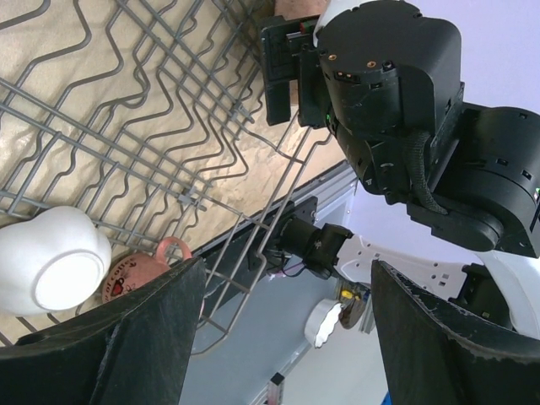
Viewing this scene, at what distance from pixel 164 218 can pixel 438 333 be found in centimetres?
39.8

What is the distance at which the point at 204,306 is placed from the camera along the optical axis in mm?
555

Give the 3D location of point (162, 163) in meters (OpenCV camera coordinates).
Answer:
(-0.114, -0.042, 0.403)

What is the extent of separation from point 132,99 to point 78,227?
0.12m

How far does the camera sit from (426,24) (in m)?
0.17

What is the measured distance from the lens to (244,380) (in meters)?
0.80

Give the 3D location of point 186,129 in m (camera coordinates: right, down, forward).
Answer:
(-0.091, -0.080, 0.410)

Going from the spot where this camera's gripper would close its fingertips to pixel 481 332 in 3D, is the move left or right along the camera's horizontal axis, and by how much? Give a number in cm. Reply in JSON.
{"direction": "right", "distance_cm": 3.7}

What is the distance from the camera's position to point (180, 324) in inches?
4.73

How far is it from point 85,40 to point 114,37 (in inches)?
0.99

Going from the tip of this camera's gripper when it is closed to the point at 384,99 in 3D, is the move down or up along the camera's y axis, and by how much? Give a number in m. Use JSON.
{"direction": "up", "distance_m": 0.079}

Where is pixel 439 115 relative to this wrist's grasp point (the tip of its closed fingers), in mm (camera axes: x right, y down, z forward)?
(85, -73, 43)

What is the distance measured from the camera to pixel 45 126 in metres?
0.30

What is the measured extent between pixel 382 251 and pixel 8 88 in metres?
0.46

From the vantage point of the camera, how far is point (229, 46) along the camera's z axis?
41.3 centimetres

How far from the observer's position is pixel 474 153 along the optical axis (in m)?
0.21

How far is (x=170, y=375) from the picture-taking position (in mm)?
112

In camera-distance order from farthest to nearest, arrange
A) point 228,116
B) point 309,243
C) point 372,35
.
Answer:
point 309,243
point 228,116
point 372,35

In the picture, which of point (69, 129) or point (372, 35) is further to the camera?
point (69, 129)

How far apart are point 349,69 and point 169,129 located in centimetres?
25.9

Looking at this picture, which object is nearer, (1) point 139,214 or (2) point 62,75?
(2) point 62,75

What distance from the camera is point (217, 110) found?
1.438 ft

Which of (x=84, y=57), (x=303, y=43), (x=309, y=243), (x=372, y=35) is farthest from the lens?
(x=309, y=243)

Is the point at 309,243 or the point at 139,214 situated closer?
the point at 139,214

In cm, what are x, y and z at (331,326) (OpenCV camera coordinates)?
(17.3, 34.7, 100.7)

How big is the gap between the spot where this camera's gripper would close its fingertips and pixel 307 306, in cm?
83.2

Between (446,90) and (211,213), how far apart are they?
1.202ft
